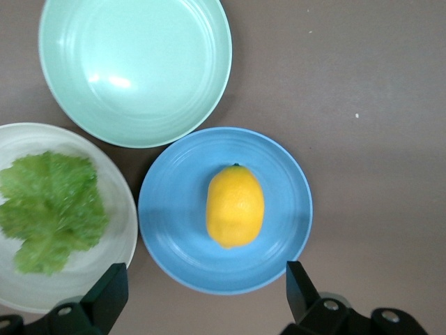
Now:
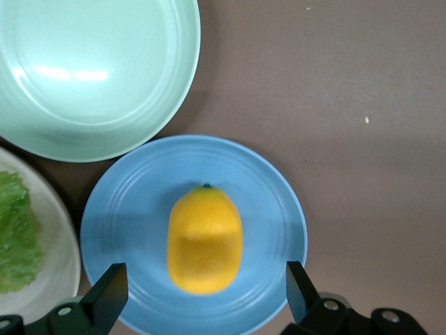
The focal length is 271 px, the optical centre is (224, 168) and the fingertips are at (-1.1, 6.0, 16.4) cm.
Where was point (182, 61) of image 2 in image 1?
[217, 72]
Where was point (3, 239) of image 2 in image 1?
[79, 209]
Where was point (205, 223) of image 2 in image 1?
[238, 190]
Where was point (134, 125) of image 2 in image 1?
[180, 120]
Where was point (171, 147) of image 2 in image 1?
[207, 137]
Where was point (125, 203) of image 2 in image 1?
[171, 181]
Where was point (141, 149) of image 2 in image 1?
[186, 138]
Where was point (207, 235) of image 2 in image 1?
[238, 199]
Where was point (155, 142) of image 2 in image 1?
[196, 133]
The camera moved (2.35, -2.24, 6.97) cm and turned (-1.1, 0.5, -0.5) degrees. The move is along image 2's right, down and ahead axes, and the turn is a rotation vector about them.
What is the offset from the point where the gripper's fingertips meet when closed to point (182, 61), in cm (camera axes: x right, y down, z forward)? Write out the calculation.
Same point in image 1: (217, 72)
Lens distortion: small
Without the rotation = (217, 72) rotated by (1.1, -0.5, 0.5) degrees = (215, 66)
Shift in x = 215 - 182 = 33 px
Pixels from centre = 215 - 224 = -9 px
Depth = (focal length * move right - pixels from centre * move ahead) / shift = (271 * 2.35 - (-9) * 6.97) / 33 = (636.85 - (-62.73)) / 33 = 699.58 / 33 = 21.2 cm
Right of the camera = (x - centre x) * depth / focal length = (182 - 224) * 21.2 / 271 = -3.3 cm
Down from the camera = (y - centre y) * depth / focal length = (61 - 168) * 21.2 / 271 = -8.4 cm
Offset = (right, down, depth) - fingertips = (-3.3, -8.4, 21.2) - (-1.1, 6.0, 16.4) = (-2.2, -14.4, 4.8) cm
Between the fingers? no
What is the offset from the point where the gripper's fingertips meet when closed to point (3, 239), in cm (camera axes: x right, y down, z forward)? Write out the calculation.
Same point in image 1: (79, 209)
Lens distortion: small
Without the rotation = (79, 209) rotated by (1.1, -0.5, 0.5) degrees = (76, 203)
Shift in x = 76 - 3 = 73 px
Pixels from centre = 76 - 224 = -148 px
Depth = (focal length * move right - pixels from centre * move ahead) / shift = (271 * 2.35 - (-148) * 6.97) / 73 = (636.85 - (-1031.56)) / 73 = 1668.41 / 73 = 22.9 cm
Right of the camera ~ -18.9 cm
Down from the camera ~ 6.1 cm
Offset = (right, down, depth) - fingertips = (-18.9, 6.1, 22.9) - (-1.1, 6.0, 16.4) = (-17.8, 0.1, 6.5) cm
Between the fingers? no
